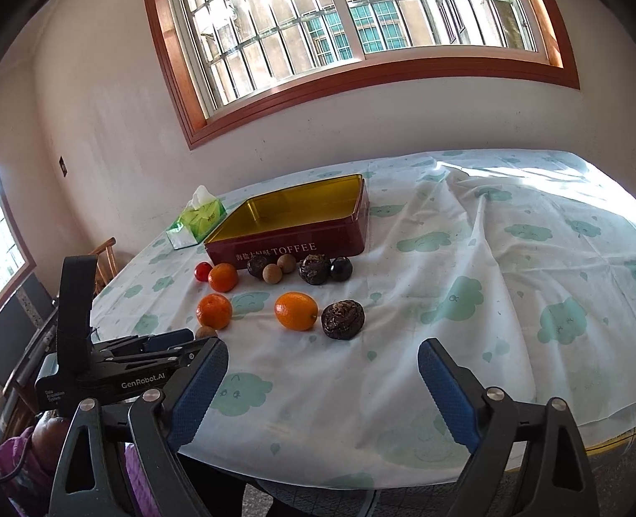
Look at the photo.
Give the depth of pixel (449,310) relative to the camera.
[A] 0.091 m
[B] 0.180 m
B

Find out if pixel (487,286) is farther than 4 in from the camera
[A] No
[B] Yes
B

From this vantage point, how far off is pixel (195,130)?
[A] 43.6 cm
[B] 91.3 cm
B

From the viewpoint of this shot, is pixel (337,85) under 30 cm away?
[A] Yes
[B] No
B

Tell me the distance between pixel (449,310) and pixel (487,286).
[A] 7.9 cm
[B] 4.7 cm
B

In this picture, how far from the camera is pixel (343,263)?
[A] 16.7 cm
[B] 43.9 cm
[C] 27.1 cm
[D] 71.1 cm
C

